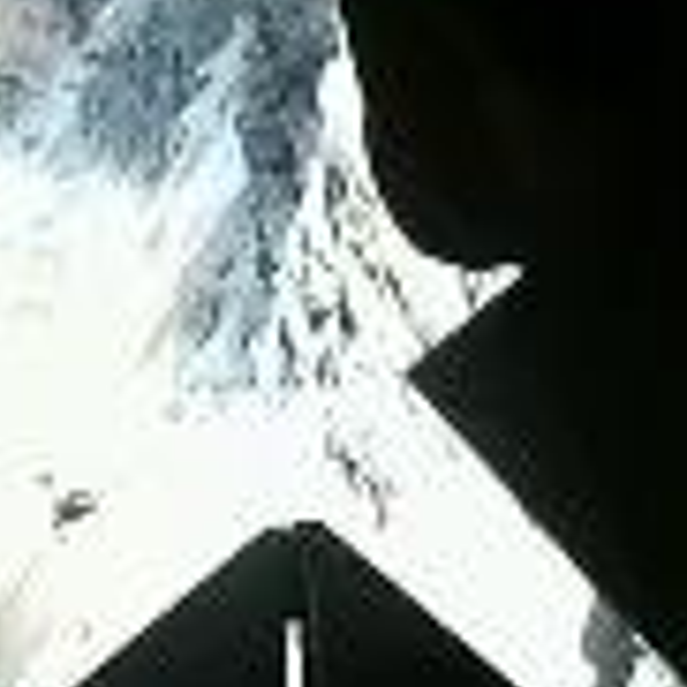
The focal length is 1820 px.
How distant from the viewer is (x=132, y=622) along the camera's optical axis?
0.479 metres

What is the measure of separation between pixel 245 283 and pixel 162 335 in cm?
2.6

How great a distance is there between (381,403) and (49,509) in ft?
0.308

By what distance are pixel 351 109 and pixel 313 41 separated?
21mm

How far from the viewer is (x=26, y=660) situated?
484mm

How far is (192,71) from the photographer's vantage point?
47.9cm

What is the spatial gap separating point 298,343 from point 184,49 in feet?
0.277

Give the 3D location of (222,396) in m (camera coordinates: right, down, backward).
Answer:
(-0.032, 0.014, -0.476)

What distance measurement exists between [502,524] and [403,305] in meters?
0.061

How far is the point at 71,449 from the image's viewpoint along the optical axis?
0.482 metres

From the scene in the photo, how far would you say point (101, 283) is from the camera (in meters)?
0.482

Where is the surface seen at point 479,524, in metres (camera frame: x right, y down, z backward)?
(0.034, 0.046, -0.466)

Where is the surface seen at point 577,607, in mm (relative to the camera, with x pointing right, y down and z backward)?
(59, 66, -463)

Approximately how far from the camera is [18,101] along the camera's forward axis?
19.14 inches

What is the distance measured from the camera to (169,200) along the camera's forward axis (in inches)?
18.87

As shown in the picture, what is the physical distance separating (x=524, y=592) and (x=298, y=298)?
95mm

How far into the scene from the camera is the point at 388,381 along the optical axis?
18.49 inches

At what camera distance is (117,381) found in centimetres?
48.1
